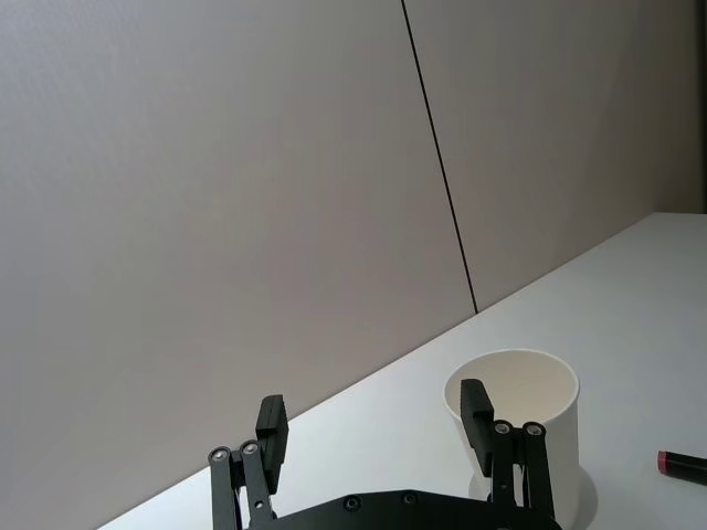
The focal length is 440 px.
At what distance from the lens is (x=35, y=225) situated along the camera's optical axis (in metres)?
0.376

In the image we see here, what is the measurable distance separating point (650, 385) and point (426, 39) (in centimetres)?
44.4

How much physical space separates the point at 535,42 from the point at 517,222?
0.811 ft

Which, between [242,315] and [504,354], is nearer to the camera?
[504,354]

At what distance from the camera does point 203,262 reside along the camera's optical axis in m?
0.447

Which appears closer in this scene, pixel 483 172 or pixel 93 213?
pixel 93 213

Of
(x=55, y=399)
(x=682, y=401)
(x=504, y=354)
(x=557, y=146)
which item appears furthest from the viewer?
(x=557, y=146)

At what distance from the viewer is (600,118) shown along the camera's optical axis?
67.2 centimetres

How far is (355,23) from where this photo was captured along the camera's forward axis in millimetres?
481

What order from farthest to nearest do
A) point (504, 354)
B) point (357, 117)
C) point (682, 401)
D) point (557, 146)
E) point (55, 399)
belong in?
1. point (557, 146)
2. point (357, 117)
3. point (55, 399)
4. point (682, 401)
5. point (504, 354)

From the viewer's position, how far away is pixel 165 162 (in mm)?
417

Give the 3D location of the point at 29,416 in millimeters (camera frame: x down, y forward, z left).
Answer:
(144, 393, 297)

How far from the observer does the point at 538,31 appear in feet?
1.933

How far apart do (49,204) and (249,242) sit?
18.1 centimetres

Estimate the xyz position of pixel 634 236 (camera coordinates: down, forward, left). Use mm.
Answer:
(-36, 708, -458)

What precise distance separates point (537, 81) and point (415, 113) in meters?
0.207

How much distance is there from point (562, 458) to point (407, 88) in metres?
0.421

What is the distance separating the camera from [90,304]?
15.91 inches

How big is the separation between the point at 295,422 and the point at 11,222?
13.48 inches

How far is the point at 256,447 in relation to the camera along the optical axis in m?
0.151

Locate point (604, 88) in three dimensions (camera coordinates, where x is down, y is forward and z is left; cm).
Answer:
(-26.1, 66.3, -38.4)

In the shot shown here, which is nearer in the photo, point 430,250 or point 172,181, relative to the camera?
point 172,181

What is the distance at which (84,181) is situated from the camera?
38.9cm
